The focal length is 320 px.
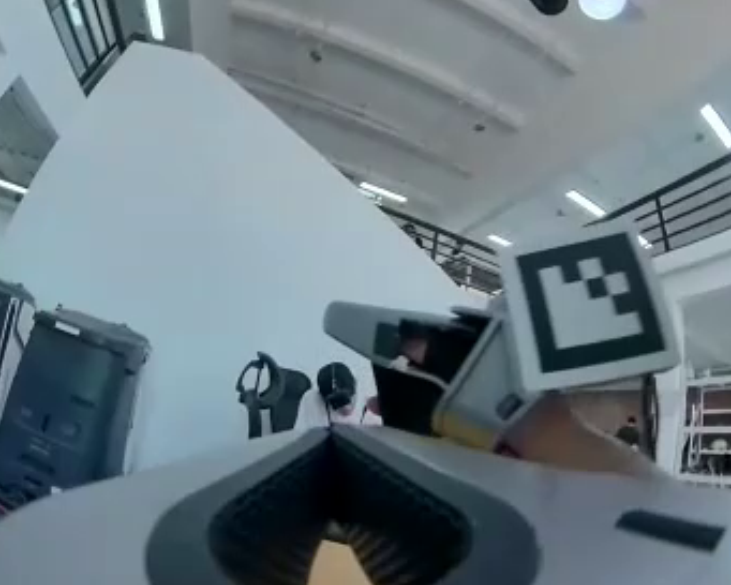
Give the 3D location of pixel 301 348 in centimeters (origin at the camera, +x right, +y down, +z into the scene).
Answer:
(-47.5, 42.2, 238.6)

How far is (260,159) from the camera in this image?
256.5 centimetres

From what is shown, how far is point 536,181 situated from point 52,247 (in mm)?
7121

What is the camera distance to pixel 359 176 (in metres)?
7.840

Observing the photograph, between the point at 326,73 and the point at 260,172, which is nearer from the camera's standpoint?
the point at 260,172

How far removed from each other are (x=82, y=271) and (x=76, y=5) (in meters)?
2.396

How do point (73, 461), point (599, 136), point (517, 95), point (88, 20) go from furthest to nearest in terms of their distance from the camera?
point (517, 95) → point (599, 136) → point (88, 20) → point (73, 461)

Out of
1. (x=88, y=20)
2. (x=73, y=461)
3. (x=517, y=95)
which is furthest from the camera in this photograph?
(x=517, y=95)

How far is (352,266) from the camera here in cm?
269.2

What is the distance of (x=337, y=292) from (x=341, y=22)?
5.006m

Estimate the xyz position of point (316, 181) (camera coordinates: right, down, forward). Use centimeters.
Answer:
(-42.5, -98.3, 272.5)

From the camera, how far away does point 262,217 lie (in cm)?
246.8

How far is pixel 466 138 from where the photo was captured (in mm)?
6414

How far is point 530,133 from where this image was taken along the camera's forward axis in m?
5.745

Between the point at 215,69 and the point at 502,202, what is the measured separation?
19.554 ft

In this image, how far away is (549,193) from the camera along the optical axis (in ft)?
21.703

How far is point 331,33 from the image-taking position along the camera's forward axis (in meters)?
4.532

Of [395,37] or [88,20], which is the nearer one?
[88,20]

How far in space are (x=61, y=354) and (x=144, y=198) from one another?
1479mm

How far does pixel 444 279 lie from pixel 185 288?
2.234 metres

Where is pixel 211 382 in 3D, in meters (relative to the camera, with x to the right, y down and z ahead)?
(-1.053, 0.642, 2.073)

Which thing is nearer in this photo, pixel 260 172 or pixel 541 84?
pixel 260 172

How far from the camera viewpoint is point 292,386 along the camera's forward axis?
79.47 inches
